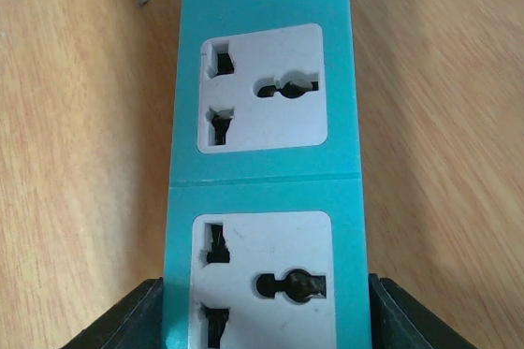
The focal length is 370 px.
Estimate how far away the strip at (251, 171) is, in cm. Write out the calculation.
Real size ≈ 4.7 cm
Opposite edges: (170, 171), (361, 171)
Size in pixels = 361 - 170 = 191 px
Distance = focal length * real size / size in pixels = 370 * 4.7 / 191 = 9.1 cm
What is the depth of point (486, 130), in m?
0.11
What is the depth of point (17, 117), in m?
0.16
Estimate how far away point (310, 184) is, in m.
0.09
